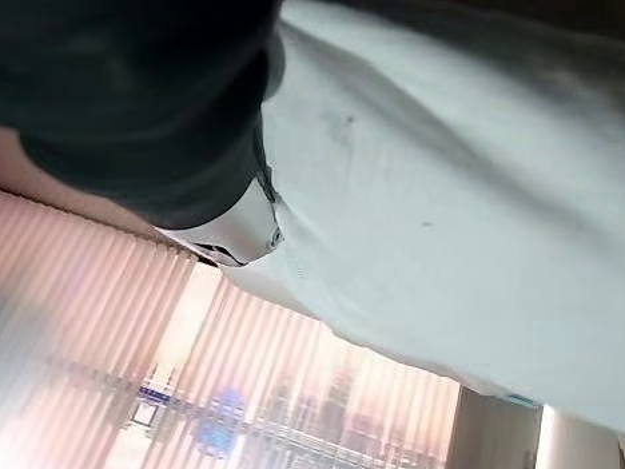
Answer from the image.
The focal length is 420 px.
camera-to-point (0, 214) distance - 1.70 m
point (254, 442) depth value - 1.51 m
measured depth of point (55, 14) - 0.11 m
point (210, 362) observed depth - 1.59 m
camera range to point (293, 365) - 1.61 m
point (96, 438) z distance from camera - 1.47 m
